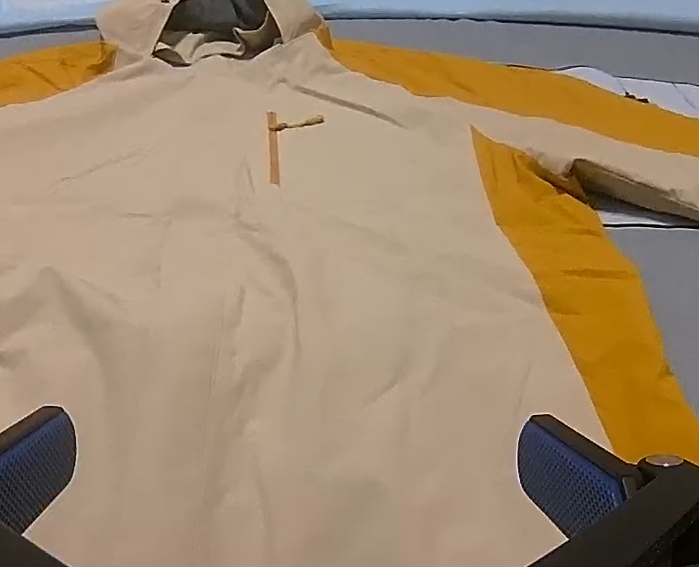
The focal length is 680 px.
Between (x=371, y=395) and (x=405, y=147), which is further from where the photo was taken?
(x=405, y=147)

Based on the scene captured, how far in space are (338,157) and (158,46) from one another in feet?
0.881

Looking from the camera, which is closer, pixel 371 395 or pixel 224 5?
pixel 371 395

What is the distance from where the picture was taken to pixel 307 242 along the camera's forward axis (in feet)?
1.457

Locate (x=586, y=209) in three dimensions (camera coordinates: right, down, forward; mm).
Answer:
(185, -56, 509)

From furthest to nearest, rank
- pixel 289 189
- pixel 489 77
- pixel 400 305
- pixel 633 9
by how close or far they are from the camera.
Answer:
pixel 633 9, pixel 489 77, pixel 289 189, pixel 400 305

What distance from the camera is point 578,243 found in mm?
470

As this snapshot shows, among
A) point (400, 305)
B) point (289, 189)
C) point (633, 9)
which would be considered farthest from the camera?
point (633, 9)

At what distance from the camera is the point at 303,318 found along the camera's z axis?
381mm

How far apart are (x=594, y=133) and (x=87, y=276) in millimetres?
481

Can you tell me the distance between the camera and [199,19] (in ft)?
2.308

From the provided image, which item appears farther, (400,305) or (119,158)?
(119,158)

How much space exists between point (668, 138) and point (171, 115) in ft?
1.576

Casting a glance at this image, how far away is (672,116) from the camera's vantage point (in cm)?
65.9

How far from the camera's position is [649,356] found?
375 millimetres

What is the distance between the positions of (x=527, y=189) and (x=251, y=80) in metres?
0.294

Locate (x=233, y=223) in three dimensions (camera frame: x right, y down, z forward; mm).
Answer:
(-78, -41, 458)

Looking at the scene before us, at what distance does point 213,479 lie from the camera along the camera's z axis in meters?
0.296

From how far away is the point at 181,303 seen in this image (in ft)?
1.224

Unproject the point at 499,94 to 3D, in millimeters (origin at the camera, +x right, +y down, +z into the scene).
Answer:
(154, -190, 668)

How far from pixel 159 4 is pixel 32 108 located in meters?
0.192

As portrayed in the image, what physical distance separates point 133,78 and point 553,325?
0.472m

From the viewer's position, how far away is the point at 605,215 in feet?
1.683
